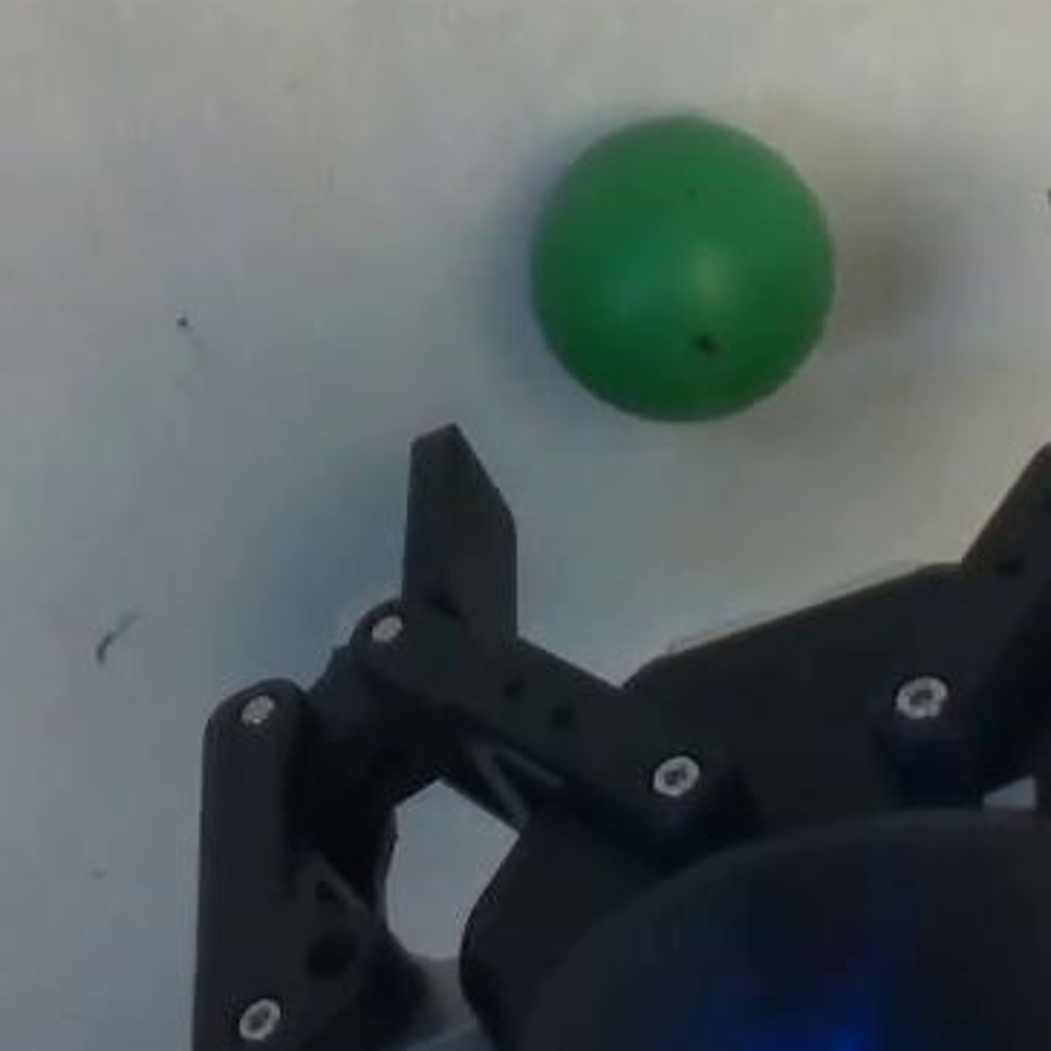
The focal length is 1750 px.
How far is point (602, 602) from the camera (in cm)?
32.8
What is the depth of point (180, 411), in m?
0.30
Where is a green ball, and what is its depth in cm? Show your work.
Position in the image: (682, 269)
Edges: (529, 268), (833, 268)
Span in pixels = 833 - 529 = 304 px
Actual span ≈ 4.4 cm
Distance = focal length × actual span / span in pixels = 1750 × 4.4 / 304 = 25.3 cm
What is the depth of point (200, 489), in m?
0.31
